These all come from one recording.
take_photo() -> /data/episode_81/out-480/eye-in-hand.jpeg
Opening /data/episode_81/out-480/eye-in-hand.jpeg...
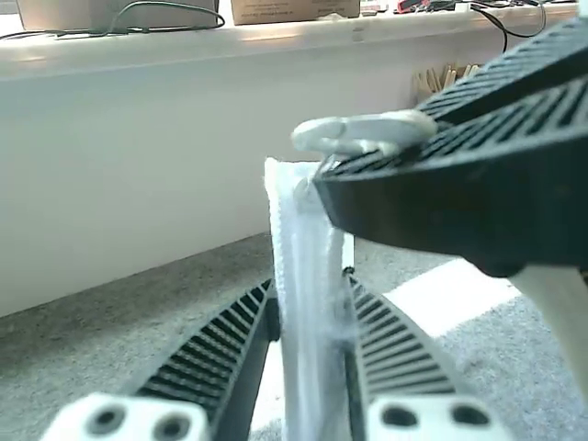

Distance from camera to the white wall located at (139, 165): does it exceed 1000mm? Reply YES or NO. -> NO
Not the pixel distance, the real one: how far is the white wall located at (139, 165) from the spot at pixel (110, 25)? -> Around 145mm
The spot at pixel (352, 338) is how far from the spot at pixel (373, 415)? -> Around 29mm
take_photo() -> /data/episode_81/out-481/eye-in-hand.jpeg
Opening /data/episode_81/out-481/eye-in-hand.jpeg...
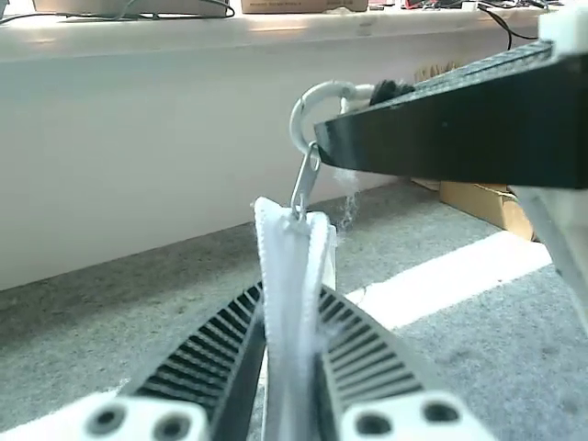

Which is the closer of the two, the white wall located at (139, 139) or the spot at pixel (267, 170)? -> The white wall located at (139, 139)
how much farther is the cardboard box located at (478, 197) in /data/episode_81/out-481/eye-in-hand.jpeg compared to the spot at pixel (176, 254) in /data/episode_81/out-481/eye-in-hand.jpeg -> Around 76mm
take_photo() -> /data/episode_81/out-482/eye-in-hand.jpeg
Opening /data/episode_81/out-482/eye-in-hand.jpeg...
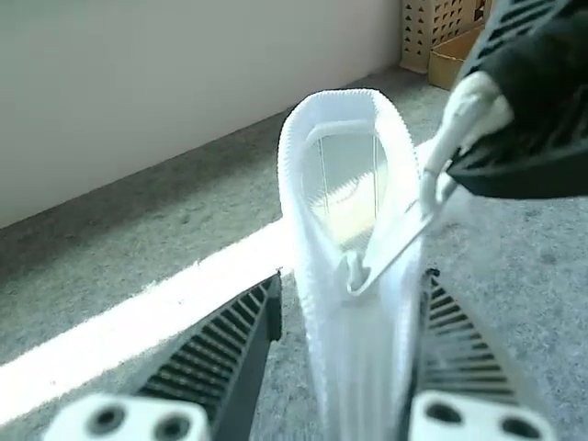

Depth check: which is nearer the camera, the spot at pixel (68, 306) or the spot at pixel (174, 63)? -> The spot at pixel (68, 306)
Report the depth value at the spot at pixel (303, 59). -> Around 591mm
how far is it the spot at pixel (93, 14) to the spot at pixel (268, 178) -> Around 245mm
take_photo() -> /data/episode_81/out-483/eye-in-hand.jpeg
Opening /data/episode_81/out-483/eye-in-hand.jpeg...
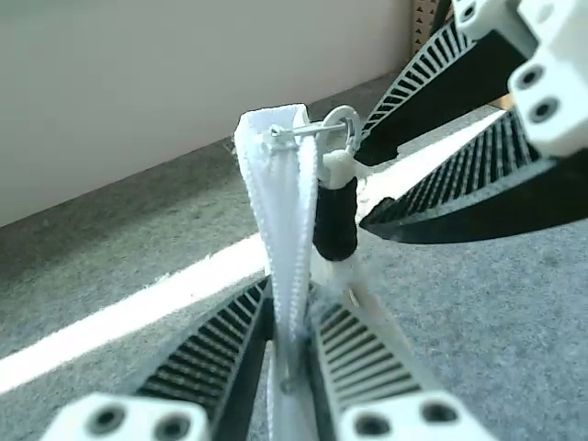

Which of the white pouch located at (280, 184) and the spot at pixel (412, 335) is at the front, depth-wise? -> The white pouch located at (280, 184)
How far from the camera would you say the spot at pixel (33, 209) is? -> Around 492mm
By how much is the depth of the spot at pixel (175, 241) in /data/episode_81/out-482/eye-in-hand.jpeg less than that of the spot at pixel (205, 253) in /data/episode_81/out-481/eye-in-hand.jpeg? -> 84mm
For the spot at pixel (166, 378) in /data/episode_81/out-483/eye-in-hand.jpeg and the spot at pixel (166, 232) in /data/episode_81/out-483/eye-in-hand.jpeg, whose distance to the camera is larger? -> The spot at pixel (166, 232) in /data/episode_81/out-483/eye-in-hand.jpeg
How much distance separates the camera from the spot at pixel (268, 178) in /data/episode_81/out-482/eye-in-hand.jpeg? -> Around 481mm
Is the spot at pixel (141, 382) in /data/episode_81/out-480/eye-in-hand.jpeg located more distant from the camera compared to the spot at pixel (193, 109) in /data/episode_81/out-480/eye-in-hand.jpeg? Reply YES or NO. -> NO
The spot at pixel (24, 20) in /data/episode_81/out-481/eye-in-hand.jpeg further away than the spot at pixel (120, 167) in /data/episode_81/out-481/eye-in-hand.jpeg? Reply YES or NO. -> NO
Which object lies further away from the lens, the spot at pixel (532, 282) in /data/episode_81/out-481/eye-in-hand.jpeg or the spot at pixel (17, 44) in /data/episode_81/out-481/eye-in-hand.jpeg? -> The spot at pixel (532, 282) in /data/episode_81/out-481/eye-in-hand.jpeg
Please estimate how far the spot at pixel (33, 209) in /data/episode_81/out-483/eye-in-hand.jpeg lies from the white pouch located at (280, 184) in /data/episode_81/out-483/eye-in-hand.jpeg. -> Around 475mm
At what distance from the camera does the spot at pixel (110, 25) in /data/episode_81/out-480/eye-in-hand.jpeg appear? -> Around 426mm
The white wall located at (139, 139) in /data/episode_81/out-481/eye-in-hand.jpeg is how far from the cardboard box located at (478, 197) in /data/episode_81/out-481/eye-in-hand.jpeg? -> Around 447mm
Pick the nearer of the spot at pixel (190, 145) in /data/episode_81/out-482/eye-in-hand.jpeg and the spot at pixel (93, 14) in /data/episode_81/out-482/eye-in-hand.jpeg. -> The spot at pixel (93, 14) in /data/episode_81/out-482/eye-in-hand.jpeg
